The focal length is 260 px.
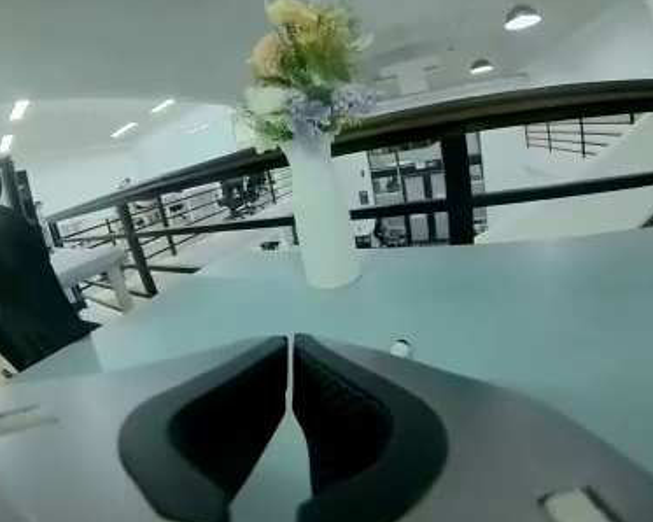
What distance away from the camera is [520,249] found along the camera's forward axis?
40.9cm

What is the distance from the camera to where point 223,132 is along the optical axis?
5082 mm

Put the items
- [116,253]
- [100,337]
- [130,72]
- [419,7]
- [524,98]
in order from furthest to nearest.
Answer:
[419,7] > [130,72] > [116,253] > [524,98] > [100,337]

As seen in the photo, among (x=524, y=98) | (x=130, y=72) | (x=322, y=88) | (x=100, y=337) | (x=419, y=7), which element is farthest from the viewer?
(x=419, y=7)

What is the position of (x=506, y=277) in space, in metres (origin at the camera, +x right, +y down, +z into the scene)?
(0.255, 0.032, 0.350)

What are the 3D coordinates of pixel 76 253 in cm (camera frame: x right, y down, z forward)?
(-126.1, 2.1, 102.0)

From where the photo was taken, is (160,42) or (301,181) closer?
(301,181)

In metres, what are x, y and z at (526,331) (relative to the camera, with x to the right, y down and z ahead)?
(0.208, 0.081, 0.251)

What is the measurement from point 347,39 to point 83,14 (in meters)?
3.299

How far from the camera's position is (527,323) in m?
0.261

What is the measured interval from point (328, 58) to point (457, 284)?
0.355 metres

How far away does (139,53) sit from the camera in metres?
1.993

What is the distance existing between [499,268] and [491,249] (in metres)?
0.078

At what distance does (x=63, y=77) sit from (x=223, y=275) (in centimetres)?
311.7

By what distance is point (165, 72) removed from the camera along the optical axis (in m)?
2.418

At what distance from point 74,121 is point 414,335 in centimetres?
646.9

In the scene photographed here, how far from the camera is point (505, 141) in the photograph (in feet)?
16.675

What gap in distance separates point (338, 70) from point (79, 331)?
57.8 centimetres

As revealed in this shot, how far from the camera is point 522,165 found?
4809mm

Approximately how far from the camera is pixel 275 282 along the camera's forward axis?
47.7 centimetres

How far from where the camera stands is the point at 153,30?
1.951 metres

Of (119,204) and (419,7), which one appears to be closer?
(119,204)
